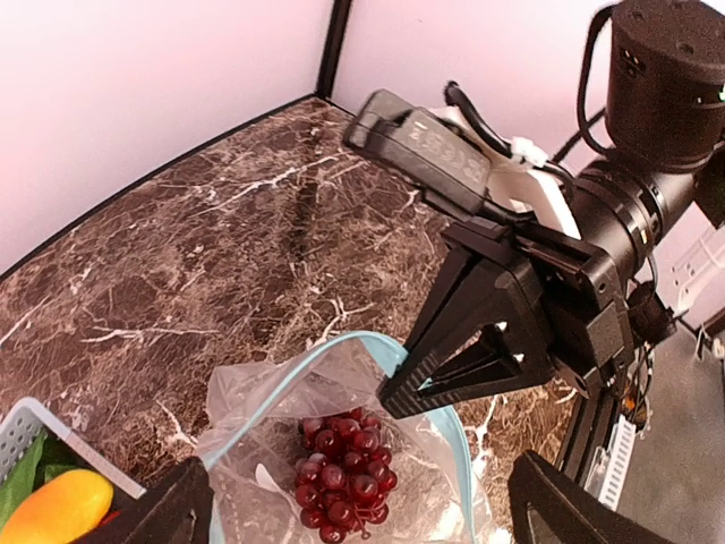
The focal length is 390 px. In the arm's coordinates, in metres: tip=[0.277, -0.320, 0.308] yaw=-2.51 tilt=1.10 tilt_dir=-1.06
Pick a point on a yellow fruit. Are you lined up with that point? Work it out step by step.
Yellow fruit: pixel (66, 509)
Going straight down, the gripper lands at: (290, 518)
Error right in the image: about -0.179 m
Error up in the image: about -0.029 m (as if seen from straight overhead; perspective puts the point's pixel above the landing spot)
Image right, in the arm's axes = (cos(yaw), sin(yaw)) = (cos(-2.51), sin(-2.51)) = (-0.807, -0.590)
Image up, in the arm's axes = (-sin(yaw), cos(yaw)) = (0.590, -0.807)
Move = error right * image right + error up * image up = -0.179 * (-0.807, -0.590) + (-0.029) * (0.590, -0.807) = (0.127, 0.129) m
New position = tip + move = (0.277, -0.320) + (0.127, 0.129) = (0.404, -0.191) m
Distance to move = sqrt(0.127^2 + 0.129^2) = 0.181 m
Lined up (within 0.02 m)? 0.181 >= 0.02, so no
